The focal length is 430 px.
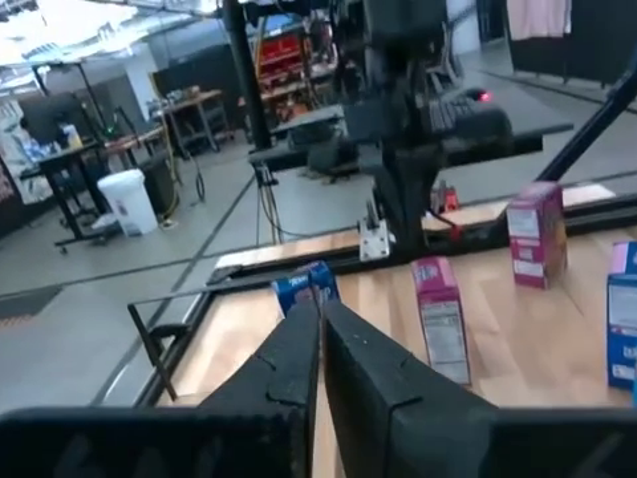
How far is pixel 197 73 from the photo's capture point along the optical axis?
5529 mm

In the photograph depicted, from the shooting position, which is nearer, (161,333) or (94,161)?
(161,333)

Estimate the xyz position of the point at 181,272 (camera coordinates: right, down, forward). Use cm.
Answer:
(-104.6, 25.7, 318.3)

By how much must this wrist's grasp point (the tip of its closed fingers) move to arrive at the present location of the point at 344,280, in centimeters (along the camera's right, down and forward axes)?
(4.2, 5.1, 63.3)

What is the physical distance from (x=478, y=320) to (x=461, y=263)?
0.498 ft

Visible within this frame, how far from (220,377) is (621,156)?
11.400ft

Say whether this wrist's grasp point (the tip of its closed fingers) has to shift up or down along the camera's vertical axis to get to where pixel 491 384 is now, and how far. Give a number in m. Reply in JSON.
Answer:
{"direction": "down", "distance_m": 0.134}

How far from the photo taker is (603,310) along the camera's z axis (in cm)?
53.7

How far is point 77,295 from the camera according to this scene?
3.24 metres

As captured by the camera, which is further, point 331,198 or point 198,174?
point 198,174

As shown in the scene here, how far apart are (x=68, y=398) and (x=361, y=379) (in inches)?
99.66

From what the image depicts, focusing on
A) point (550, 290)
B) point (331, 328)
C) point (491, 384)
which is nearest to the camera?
point (331, 328)

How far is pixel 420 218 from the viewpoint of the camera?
43.3 centimetres

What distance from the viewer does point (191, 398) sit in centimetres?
54.0

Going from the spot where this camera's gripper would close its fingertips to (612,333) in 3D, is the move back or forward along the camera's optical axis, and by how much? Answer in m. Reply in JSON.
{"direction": "forward", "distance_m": 0.300}

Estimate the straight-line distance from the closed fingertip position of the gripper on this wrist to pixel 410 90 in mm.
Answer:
328

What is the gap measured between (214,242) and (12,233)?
3559 millimetres

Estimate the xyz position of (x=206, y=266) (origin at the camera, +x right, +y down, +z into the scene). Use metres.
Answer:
(-0.856, 0.207, 3.204)

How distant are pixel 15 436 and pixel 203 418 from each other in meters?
0.02

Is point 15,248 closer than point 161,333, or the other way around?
point 161,333

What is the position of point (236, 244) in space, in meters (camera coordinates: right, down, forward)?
(-0.657, 0.048, 3.395)

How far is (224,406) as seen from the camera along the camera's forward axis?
5.7cm

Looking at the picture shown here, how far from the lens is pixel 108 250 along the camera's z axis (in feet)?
13.45

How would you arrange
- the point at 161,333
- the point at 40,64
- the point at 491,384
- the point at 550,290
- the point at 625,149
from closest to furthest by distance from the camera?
the point at 491,384 < the point at 550,290 < the point at 161,333 < the point at 625,149 < the point at 40,64

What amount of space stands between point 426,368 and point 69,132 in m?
4.73

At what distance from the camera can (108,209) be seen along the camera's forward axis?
458.7cm

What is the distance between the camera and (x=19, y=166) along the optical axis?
5155 mm
